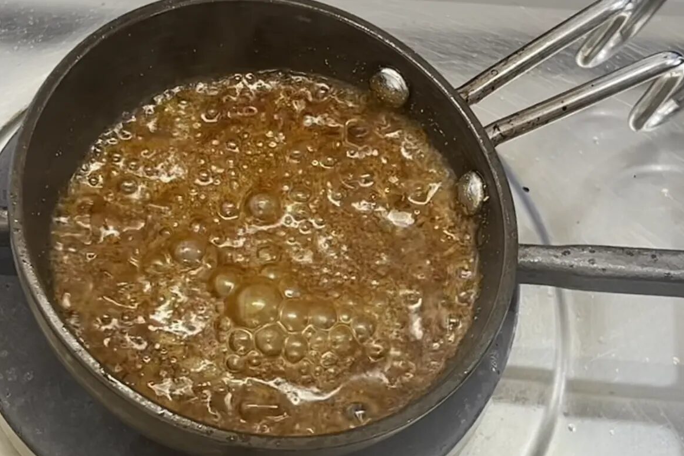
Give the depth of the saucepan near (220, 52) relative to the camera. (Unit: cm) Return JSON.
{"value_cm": 42.4}
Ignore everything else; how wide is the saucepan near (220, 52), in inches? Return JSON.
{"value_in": 5.1}
